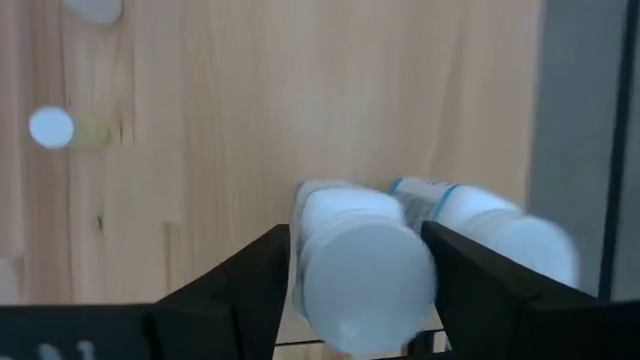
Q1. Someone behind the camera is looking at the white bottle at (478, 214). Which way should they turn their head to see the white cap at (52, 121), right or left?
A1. Left.

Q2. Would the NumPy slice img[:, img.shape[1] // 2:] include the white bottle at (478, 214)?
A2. Yes.

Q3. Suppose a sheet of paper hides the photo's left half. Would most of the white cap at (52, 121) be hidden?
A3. Yes.

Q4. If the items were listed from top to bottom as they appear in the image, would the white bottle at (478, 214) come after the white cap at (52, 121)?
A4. Yes.

